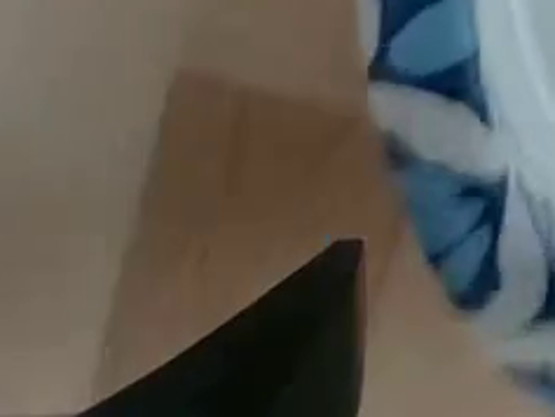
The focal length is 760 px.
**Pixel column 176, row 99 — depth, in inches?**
The camera sees pixel column 176, row 99 at a depth of 4.8 inches.

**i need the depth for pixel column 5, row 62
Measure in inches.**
The distance between the lens and pixel column 5, row 62 is 4.6 inches.

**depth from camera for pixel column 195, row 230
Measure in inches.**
The camera is separated from pixel column 195, row 230 by 5.0 inches.

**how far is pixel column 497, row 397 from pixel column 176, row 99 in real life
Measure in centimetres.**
A string stretched from pixel column 176, row 99 to pixel column 497, row 397 would measure 8.4 centimetres.

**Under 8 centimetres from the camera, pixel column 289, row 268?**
No.

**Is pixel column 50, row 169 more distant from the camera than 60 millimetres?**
Yes.

